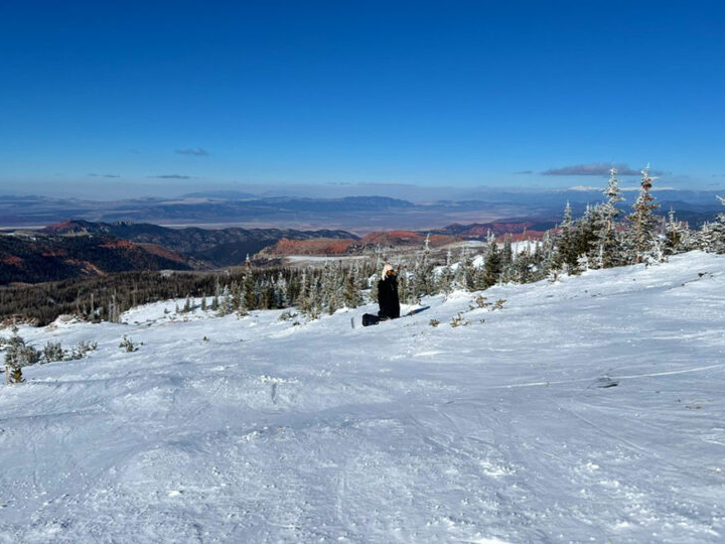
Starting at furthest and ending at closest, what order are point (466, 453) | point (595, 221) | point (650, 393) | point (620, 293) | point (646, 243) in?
point (595, 221) → point (646, 243) → point (620, 293) → point (650, 393) → point (466, 453)

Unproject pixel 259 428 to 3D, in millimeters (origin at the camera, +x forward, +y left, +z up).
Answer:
(6544, 1463, -2206)

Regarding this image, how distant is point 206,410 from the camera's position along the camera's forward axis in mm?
7733

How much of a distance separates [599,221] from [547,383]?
134 ft

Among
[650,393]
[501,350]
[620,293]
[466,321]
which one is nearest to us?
[650,393]

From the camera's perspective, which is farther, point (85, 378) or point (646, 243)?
point (646, 243)

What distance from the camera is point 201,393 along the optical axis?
8653 millimetres

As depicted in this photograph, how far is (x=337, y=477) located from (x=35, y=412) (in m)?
6.48

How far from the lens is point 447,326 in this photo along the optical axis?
49.3 feet

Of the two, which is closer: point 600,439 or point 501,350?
point 600,439

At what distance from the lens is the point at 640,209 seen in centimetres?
3936

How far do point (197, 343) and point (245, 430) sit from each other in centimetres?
1813

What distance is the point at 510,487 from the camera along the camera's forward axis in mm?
4426

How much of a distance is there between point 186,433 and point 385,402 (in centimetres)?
318

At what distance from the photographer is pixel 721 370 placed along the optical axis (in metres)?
7.71

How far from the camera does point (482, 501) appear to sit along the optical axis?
4.17 m

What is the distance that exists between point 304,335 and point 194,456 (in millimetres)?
13609

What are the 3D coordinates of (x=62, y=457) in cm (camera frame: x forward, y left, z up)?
(569, 379, -235)

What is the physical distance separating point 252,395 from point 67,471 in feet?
11.8

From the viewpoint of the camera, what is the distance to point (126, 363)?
604 inches

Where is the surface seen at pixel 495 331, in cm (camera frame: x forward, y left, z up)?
(1336, -364, -166)

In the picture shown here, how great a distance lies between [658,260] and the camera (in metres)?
25.9

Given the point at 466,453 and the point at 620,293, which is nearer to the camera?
the point at 466,453
